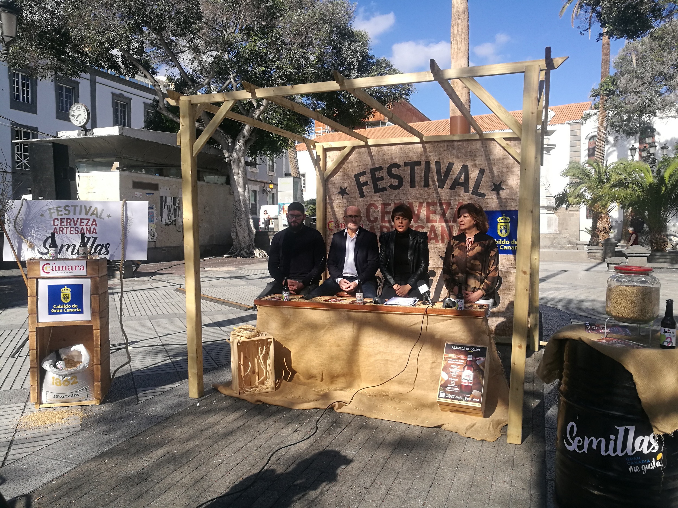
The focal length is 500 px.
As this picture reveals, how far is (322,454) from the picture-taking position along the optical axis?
11.6 ft

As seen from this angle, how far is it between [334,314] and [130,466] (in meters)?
2.15

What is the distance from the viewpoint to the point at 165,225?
742 inches

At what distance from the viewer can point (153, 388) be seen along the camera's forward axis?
494cm

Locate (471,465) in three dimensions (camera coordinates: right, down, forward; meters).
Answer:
(0.90, 1.44, 3.39)

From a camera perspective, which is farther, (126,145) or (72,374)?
(126,145)

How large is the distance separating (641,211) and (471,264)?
677 inches

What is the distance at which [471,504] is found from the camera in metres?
2.91

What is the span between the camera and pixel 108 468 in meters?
3.31

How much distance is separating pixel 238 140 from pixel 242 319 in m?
12.9

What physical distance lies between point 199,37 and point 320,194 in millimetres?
13637

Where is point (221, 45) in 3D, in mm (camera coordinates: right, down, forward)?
(-4115, -7334, 17578)

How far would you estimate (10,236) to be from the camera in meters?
4.76

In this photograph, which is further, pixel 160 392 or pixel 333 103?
pixel 333 103

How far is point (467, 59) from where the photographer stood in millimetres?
8562

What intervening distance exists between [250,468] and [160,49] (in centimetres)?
1910

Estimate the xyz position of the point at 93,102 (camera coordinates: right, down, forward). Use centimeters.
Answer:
(-1524, -945, 3105)

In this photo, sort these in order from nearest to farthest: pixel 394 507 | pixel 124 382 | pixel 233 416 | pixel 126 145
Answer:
pixel 394 507
pixel 233 416
pixel 124 382
pixel 126 145

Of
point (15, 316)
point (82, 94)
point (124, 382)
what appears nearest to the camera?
point (124, 382)

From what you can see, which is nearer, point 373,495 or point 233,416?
point 373,495

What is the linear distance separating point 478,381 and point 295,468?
5.60 ft

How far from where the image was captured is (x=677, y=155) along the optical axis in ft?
67.3

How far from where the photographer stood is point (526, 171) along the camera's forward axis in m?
3.71
